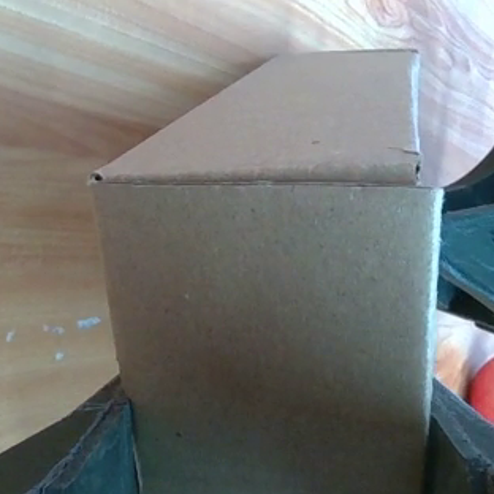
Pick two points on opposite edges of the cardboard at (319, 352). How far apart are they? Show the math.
Actual span: about 5.0 cm
Edge pixels: (124, 381), (432, 336)
Span in pixels = sqrt((432 - 124)^2 + (381 - 336)^2) = 311 px
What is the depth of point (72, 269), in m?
0.192
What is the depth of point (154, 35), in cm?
20.9
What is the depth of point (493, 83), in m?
0.511
